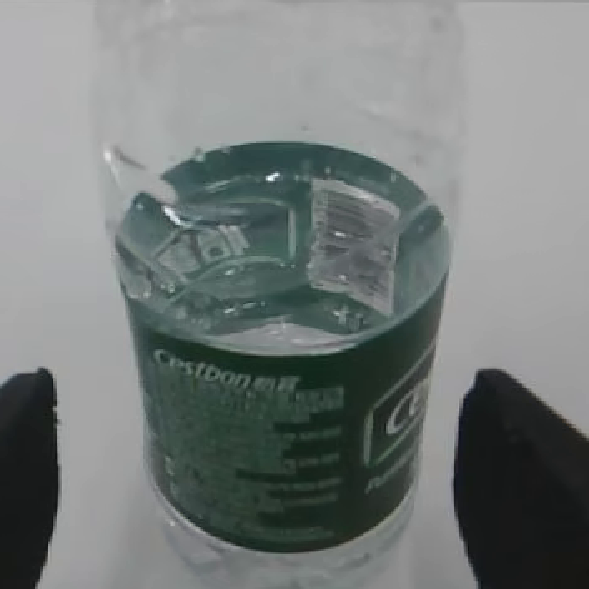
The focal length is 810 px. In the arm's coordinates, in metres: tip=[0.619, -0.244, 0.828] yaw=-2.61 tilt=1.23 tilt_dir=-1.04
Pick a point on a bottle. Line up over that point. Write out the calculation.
Bottle: at (282, 361)
Going straight down, the gripper lands at: (251, 481)
Gap right in the image ≈ 0.004 m
Gap up in the image ≈ 0.006 m
Image right, in the arm's axes = (cos(yaw), sin(yaw)) = (cos(-2.61), sin(-2.61)) = (-0.862, -0.507)
Image up, in the arm's axes = (-sin(yaw), cos(yaw)) = (0.507, -0.862)
Move = gap right × image right + gap up × image up = 0.004 × (-0.862, -0.507) + 0.006 × (0.507, -0.862) = (0.000, -0.007) m
Goal = tip + move = (0.619, -0.244) + (0.000, -0.007) = (0.619, -0.251) m
Distance to move = √(0.000² + (-0.007)²) = 0.007 m
Lined up to begin with (within 0.02 m)? 0.007 < 0.02, so yes
